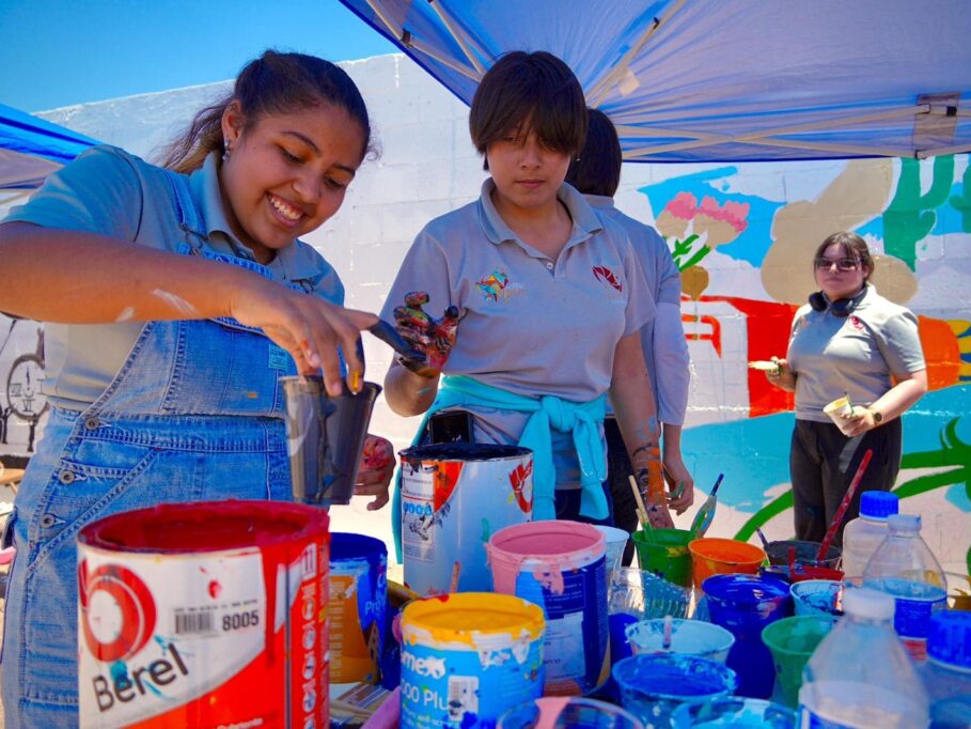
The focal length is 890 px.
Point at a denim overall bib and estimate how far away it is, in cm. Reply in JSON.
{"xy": [137, 462], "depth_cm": 103.8}
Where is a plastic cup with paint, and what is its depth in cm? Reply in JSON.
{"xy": [748, 624], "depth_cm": 96.6}
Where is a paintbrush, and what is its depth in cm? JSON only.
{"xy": [843, 507], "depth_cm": 124.3}
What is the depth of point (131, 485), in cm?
103.0
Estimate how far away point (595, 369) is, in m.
1.527
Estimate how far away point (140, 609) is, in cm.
67.9
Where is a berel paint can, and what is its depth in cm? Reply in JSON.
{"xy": [560, 593], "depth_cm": 89.8}
